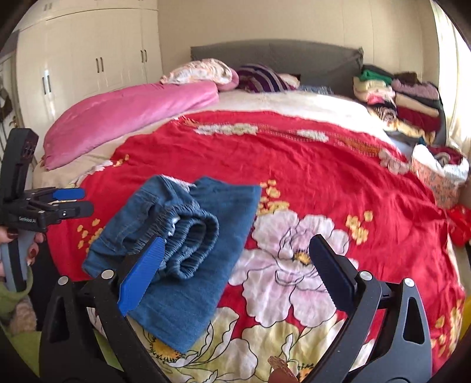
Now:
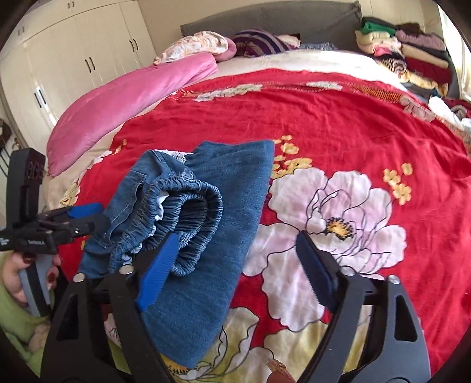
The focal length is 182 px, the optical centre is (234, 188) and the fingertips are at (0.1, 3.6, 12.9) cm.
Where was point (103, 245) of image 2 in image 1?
[112, 248]
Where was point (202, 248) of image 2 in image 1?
[201, 260]
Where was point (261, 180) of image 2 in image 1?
[248, 216]
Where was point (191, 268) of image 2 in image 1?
[191, 274]
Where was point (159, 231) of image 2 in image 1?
[169, 243]
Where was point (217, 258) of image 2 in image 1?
[210, 269]
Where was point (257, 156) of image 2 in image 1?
[247, 197]
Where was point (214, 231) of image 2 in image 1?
[210, 249]
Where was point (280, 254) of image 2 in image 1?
[257, 272]
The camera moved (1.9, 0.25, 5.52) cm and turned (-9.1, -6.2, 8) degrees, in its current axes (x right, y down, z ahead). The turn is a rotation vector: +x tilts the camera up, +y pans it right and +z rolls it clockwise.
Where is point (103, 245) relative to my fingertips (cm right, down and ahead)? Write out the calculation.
In image 1: (112, 248)
Lens distortion: too large to triangulate
Estimated depth ≈ 14.6 cm
Right of the camera ≈ -13.7 cm
Down from the camera ≈ 6.0 cm
Offset = (right, down, depth) - fingertips = (-13.7, 6.0, 14.6) - (0.1, 3.6, 12.9) = (-13.8, 2.4, 1.7) cm
Between the fingers? no
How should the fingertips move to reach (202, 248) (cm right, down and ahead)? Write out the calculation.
In image 1: (201, 260)
Lens distortion: small
Without the rotation = (201, 260) rotated by (9.1, 6.2, -8) degrees = (230, 230)
Parallax in x = 230 - 202 = 28 px
Pixels from centre = 230 - 234 = -4 px
Depth = (focal length · move right - pixels from centre · move ahead) / parallax = (182 · 1.9 - (-4) · 5.52) / 28 = (345.8 - (-22.08)) / 28 = 367.88 / 28 = 13.1 cm
Right of the camera ≈ -2.4 cm
Down from the camera ≈ 4.6 cm
Offset = (right, down, depth) - fingertips = (-2.4, 4.6, 13.1) - (0.1, 3.6, 12.9) = (-2.5, 1.0, 0.2) cm
Between the fingers? maybe
